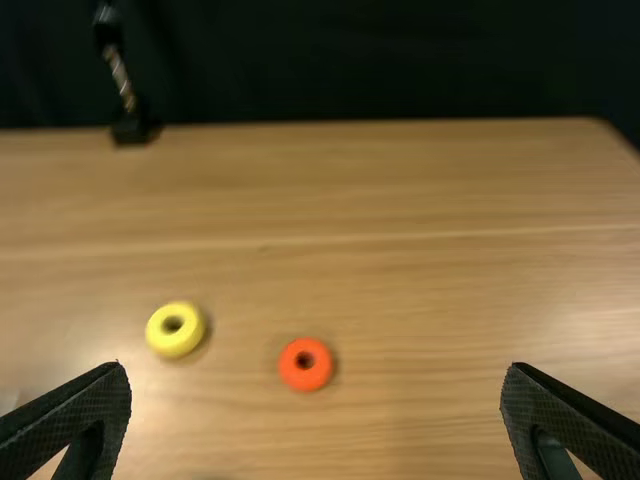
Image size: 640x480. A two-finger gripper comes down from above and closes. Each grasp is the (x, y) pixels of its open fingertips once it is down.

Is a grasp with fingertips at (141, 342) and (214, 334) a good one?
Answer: Yes

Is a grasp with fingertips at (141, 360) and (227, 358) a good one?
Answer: No

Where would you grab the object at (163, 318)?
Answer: [[140, 355], [214, 314]]

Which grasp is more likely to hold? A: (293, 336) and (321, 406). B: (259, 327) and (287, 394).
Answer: A

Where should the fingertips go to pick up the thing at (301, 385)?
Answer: [[268, 370], [343, 367]]

